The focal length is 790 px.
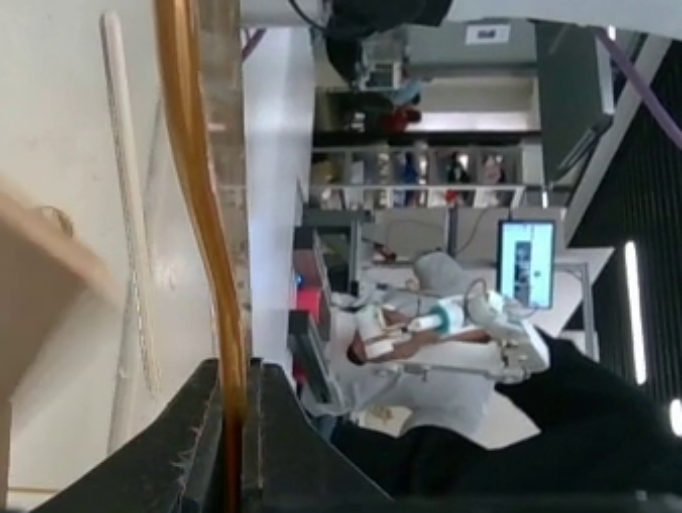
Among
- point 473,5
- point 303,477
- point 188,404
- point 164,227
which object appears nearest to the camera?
point 303,477

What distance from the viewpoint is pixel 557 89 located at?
1.04 meters

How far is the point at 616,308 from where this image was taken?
4644mm

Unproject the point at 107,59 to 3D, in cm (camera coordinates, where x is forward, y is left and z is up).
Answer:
(36.3, 10.9, 9.2)

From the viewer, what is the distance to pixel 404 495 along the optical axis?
119.7 cm

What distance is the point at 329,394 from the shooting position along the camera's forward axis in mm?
1209

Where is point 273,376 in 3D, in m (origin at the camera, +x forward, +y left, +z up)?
(0.133, 0.012, -0.020)

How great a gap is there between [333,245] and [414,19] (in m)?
3.01

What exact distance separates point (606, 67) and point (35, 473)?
81.5 centimetres

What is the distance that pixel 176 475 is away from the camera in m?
0.09

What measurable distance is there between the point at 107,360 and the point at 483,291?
80.2 cm

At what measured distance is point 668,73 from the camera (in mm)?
4418

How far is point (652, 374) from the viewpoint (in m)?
4.41

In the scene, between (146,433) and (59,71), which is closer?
(146,433)

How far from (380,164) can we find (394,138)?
227 millimetres

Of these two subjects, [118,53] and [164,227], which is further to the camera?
[164,227]

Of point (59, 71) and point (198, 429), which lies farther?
point (59, 71)

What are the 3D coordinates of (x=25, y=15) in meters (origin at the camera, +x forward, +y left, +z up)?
(0.286, 0.117, 0.090)

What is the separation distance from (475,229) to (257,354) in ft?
9.46

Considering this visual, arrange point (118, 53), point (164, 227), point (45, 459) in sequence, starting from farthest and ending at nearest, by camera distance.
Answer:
point (164, 227) > point (118, 53) > point (45, 459)

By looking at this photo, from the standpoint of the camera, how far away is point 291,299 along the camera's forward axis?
97.1 centimetres

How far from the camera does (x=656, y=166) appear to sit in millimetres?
4555

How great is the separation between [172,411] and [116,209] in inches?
11.16
